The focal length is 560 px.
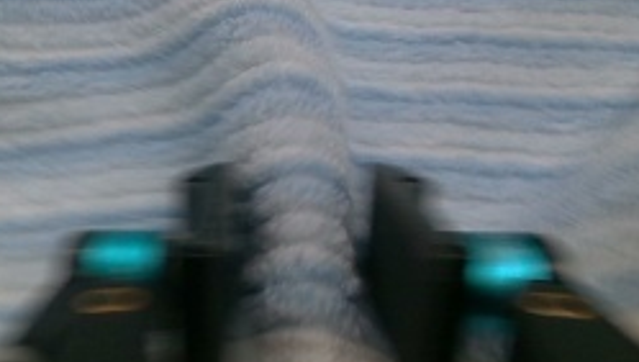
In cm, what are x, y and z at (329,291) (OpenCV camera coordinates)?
(0.1, 1.9, 9.5)

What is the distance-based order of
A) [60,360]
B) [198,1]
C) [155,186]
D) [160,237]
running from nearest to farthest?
[60,360] → [160,237] → [155,186] → [198,1]

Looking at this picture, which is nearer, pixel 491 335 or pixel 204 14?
pixel 491 335

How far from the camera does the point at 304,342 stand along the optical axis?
9.2cm

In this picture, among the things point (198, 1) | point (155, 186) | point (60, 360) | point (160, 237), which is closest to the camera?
point (60, 360)

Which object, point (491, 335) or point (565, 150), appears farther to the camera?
point (565, 150)

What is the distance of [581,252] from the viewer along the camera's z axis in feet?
0.349

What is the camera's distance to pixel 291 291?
0.093m

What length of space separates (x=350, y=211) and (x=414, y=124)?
0.029m

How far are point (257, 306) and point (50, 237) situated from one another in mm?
37

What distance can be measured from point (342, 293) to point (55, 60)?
0.075 m

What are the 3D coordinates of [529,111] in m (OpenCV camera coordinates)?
(0.045, -0.015, 0.128)

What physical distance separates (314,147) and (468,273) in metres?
0.035

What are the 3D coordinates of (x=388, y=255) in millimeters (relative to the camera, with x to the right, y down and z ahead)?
(10, 12, 88)

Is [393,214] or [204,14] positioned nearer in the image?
[393,214]

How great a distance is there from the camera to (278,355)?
0.091 m

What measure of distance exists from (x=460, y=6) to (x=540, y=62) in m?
0.024

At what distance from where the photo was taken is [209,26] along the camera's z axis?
0.115 metres

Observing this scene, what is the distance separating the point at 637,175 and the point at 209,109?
8.6cm

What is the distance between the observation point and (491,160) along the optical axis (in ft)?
0.383

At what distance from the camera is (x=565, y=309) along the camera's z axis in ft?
0.232

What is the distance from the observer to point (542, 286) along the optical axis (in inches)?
2.92

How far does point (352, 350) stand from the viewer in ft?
0.306
